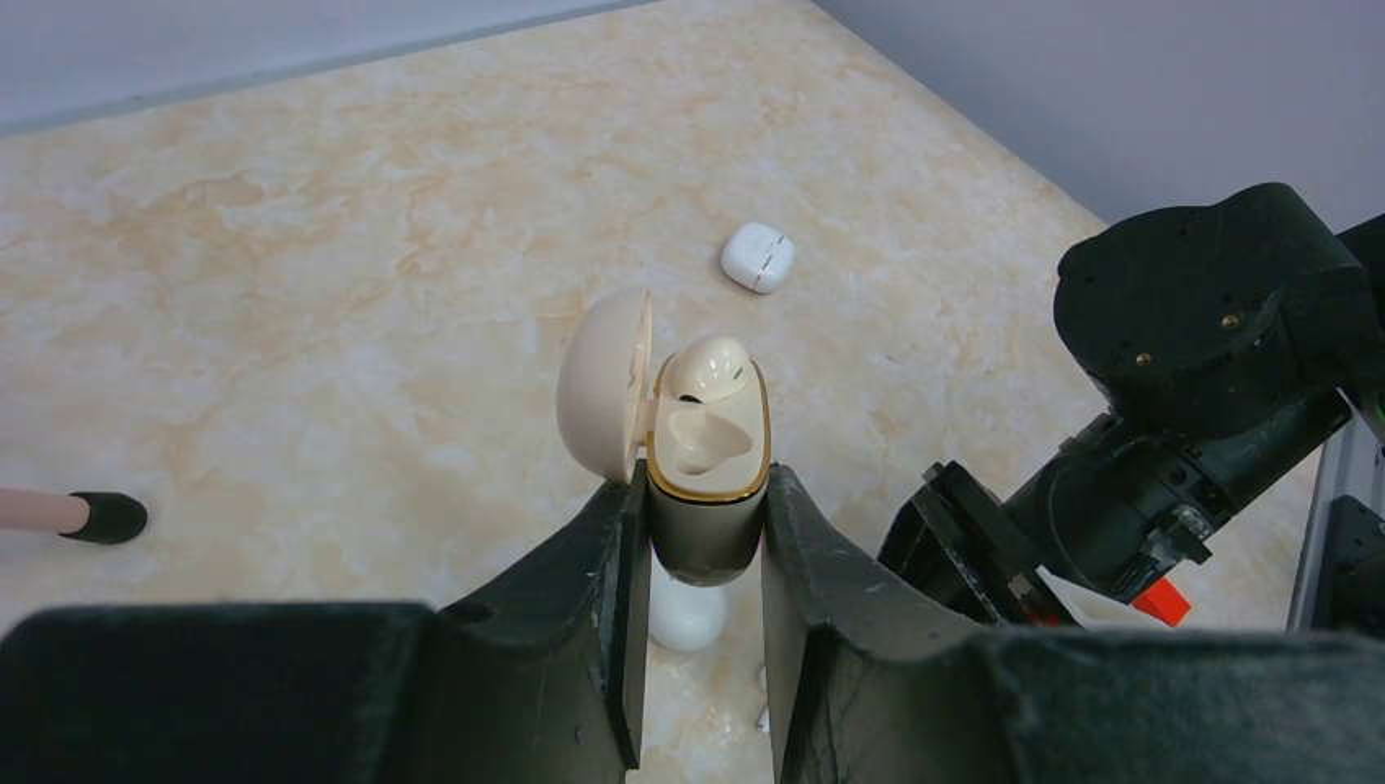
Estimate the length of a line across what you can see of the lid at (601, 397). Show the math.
Physical span ≈ 3.2 cm
Endpoints: (596, 474), (608, 296)
Span in the image = √((608 - 596)² + (474 - 296)²) = 178 px
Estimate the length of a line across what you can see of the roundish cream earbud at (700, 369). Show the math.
Physical span ≈ 1.6 cm
Endpoints: (672, 369), (752, 369)
Span in the image = 752 - 672 = 80 px
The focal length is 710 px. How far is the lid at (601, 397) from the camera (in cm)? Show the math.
Distance = focal length · physical span / span in the image = 710 · 3.2 / 178 = 12.8 cm
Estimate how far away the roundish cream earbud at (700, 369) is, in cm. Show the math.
Distance = focal length · physical span / span in the image = 710 · 1.6 / 80 = 14.2 cm
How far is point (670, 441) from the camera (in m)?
0.123
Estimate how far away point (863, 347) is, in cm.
48.3
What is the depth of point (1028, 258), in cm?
61.7
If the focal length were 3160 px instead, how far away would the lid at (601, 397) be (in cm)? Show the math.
Distance = focal length · physical span / span in the image = 3160 · 3.2 / 178 = 56.8 cm
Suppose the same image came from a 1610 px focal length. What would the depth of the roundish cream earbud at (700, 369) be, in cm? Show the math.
Distance = focal length · physical span / span in the image = 1610 · 1.6 / 80 = 32.2 cm
